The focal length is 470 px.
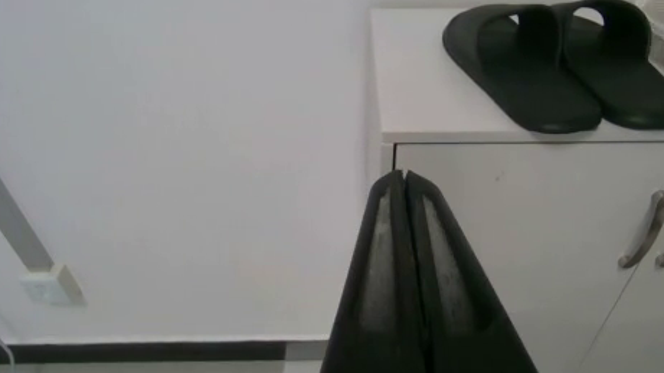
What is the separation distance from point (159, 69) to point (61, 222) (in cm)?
34.6

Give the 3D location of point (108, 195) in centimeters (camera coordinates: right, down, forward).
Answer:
(-34.9, 1.4, 76.6)

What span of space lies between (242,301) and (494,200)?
2.147 ft

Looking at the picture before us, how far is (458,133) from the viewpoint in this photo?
348mm

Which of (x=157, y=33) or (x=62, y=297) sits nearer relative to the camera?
(x=157, y=33)

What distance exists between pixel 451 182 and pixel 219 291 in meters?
0.65

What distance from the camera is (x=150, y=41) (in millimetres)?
617

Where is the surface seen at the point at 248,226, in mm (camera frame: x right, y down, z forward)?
(-139, 68, 801)

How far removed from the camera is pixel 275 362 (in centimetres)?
102.9

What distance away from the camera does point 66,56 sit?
631 mm

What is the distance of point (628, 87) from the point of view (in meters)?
0.37

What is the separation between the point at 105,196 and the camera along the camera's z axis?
768mm

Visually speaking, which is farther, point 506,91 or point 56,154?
point 56,154

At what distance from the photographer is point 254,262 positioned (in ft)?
2.81

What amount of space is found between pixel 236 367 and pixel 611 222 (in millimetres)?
850

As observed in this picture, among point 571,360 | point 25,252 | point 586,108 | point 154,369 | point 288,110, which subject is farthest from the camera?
point 154,369

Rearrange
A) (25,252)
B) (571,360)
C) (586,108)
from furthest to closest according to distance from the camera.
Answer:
(25,252) > (571,360) > (586,108)

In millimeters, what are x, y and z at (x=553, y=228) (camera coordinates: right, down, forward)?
(200, 38, 411)

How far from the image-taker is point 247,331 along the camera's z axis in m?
0.98

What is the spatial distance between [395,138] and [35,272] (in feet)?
2.57

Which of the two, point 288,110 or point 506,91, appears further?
point 288,110

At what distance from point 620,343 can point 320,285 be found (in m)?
0.51

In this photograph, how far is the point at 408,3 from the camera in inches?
23.05
